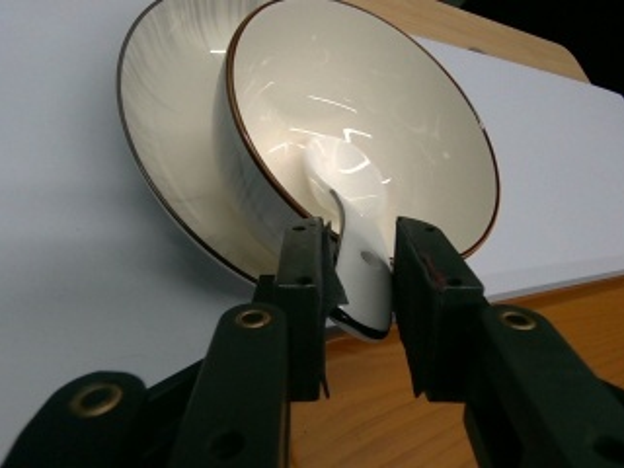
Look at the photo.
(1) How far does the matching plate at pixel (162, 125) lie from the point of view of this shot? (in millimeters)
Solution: The matching plate at pixel (162, 125) sits about 176 millimeters away.
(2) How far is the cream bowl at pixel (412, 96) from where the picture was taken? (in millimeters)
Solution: It's about 190 millimeters away.
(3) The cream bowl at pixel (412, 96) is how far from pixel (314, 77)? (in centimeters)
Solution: ~4.5 centimeters
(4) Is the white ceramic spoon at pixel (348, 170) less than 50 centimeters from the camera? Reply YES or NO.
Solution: YES.
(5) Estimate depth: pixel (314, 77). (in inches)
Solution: It's 7.1 inches away.
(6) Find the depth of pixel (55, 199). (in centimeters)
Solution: It's 15.8 centimeters away.
